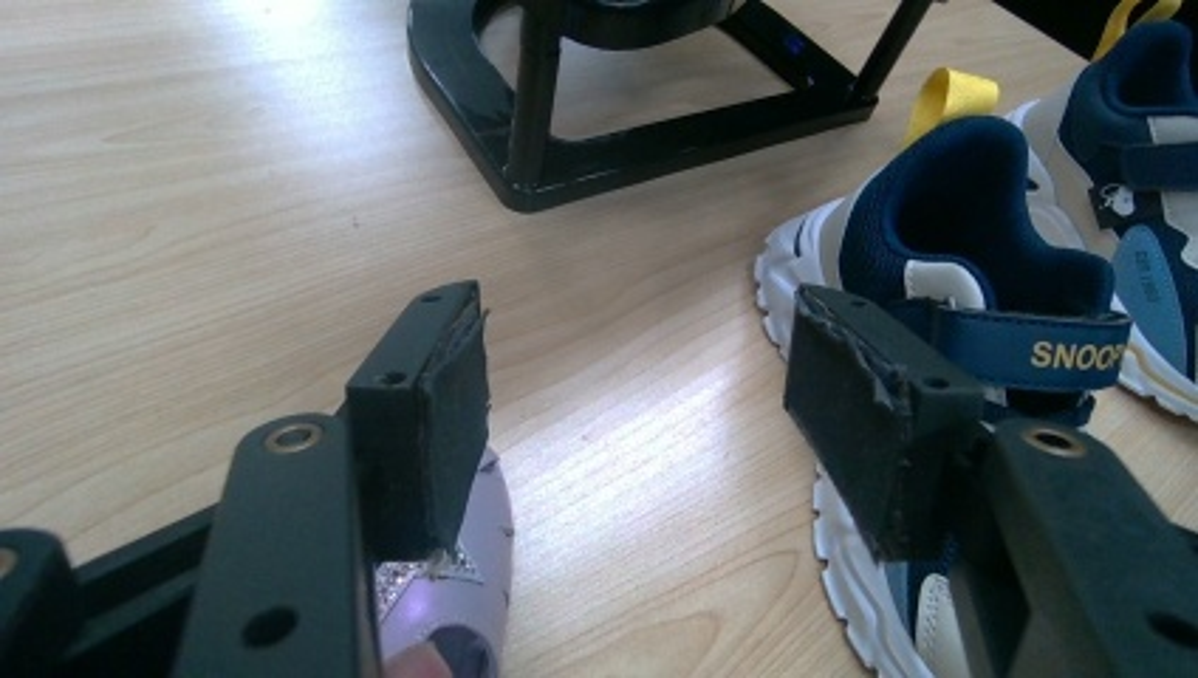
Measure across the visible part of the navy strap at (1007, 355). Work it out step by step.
Real size ~ 2.0 cm
Opposite edges: (1005, 385), (1010, 314)
Apparent size = sqrt((1010 - 1005)**2 + (385 - 314)**2) = 71 px
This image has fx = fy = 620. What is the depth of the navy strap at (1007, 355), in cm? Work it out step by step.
Depth = focal length * real size / apparent size = 620 * 2.0 / 71 = 17.5 cm
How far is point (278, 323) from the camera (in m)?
0.233
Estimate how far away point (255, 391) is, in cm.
21.5
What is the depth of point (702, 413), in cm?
24.5
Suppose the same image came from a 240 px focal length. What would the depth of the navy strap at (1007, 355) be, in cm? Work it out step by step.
Depth = focal length * real size / apparent size = 240 * 2.0 / 71 = 6.8 cm
